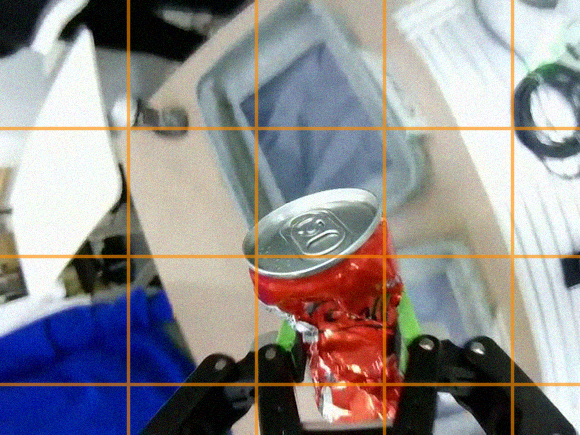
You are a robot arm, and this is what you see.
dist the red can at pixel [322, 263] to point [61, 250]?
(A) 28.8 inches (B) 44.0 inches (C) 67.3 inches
(B) 44.0 inches
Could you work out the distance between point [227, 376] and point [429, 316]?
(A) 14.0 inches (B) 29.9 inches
(A) 14.0 inches
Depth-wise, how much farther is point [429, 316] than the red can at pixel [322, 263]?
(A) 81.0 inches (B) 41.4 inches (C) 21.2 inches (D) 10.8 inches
(D) 10.8 inches
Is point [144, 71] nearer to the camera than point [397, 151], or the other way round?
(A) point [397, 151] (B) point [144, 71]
(A) point [397, 151]
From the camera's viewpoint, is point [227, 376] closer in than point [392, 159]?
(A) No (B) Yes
(B) Yes
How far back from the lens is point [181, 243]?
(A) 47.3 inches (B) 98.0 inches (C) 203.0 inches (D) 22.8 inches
(D) 22.8 inches
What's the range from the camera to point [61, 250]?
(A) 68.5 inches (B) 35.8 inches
(B) 35.8 inches
